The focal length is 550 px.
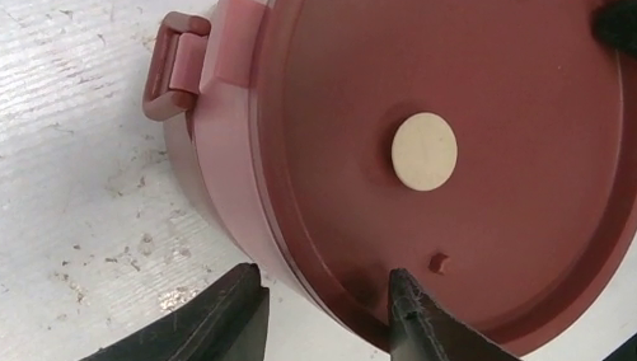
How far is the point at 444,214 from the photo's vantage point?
0.158m

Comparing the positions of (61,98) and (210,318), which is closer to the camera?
(210,318)

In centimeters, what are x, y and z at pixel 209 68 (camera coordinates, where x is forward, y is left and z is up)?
(13.4, 2.6, 2.6)

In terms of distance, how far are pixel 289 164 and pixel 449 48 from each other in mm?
59

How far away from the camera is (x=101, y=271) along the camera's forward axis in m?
0.276

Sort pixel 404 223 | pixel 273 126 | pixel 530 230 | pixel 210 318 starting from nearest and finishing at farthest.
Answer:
pixel 210 318, pixel 273 126, pixel 404 223, pixel 530 230

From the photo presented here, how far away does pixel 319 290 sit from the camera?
13.3cm

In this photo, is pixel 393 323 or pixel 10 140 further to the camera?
pixel 10 140

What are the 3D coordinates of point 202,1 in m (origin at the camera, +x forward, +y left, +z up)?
(0.285, 0.058, 0.089)

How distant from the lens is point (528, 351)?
169 mm

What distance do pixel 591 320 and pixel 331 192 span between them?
37.5 centimetres

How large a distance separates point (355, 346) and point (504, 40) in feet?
0.759

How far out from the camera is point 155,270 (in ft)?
0.940

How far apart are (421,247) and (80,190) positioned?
0.184m

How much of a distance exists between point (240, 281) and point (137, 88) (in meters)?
0.180

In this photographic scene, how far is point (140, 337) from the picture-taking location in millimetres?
93

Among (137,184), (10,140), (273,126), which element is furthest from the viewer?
(137,184)

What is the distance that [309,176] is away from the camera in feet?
0.456

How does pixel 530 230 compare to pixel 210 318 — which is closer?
pixel 210 318

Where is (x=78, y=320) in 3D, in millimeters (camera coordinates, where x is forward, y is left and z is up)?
(273, 119, -70)

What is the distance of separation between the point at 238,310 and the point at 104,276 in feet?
0.624

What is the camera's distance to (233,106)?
0.136m

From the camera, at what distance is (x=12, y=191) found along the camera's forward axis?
0.845 ft
